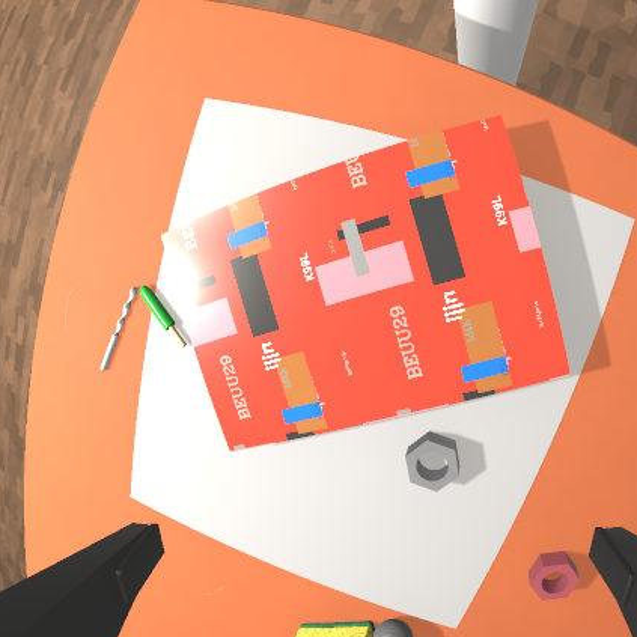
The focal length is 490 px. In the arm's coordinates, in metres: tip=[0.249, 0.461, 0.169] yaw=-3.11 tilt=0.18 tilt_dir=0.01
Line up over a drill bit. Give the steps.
Drill bit: pixel (116, 335)
Spot straight below the gripper: (435, 362)
Gap right in the picture ≈ -0.245 m
Gap up in the picture ≈ 0.005 m
Picture right, in the arm's axes = (cos(yaw), sin(yaw)) = (cos(-3.11), sin(-3.11)) = (-1.000, -0.032)
Picture up, in the arm's axes = (-sin(yaw), cos(yaw)) = (0.032, -1.000)
Move = gap right × picture right + gap up × picture up = -0.245 × (-1.000, -0.032) + 0.005 × (0.032, -1.000) = (0.245, 0.003) m
Target = tip + move = (0.249, 0.461) + (0.245, 0.003) = (0.494, 0.464) m
Length of the move = √(0.245² + 0.003²) = 0.245 m
Lined up before moving (within 0.02 m)? 0.245 ≥ 0.02, so no
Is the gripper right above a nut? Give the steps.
Nut: pixel (426, 473)
Spot straight below the gripper: (435, 362)
Gap right in the picture ≈ -0.004 m
Gap up in the picture ≈ -0.080 m
Picture right, in the arm's axes = (cos(yaw), sin(yaw)) = (cos(-3.11), sin(-3.11)) = (-1.000, -0.032)
Picture up, in the arm's axes = (-sin(yaw), cos(yaw)) = (0.032, -1.000)
Move = gap right × picture right + gap up × picture up = -0.004 × (-1.000, -0.032) + (-0.080) × (0.032, -1.000) = (0.001, 0.080) m
Target = tip + move = (0.249, 0.461) + (0.001, 0.080) = (0.250, 0.541) m
Length of the move = √(0.001² + 0.080²) = 0.080 m
Lined up (within 0.02 m)? 0.080 ≥ 0.02, so no
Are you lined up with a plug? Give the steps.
Plug: pixel (160, 312)
Spot straight below the gripper: (435, 362)
Gap right in the picture ≈ -0.195 m
Gap up in the picture ≈ 0.023 m
Picture right, in the arm's axes = (cos(yaw), sin(yaw)) = (cos(-3.11), sin(-3.11)) = (-1.000, -0.032)
Picture up, in the arm's axes = (-sin(yaw), cos(yaw)) = (0.032, -1.000)
Move = gap right × picture right + gap up × picture up = -0.195 × (-1.000, -0.032) + 0.023 × (0.032, -1.000) = (0.196, -0.017) m
Target = tip + move = (0.249, 0.461) + (0.196, -0.017) = (0.445, 0.444) m
Length of the move = √(0.196² + (-0.017)²) = 0.197 m
Lined up (within 0.02 m)? 0.197 ≥ 0.02, so no
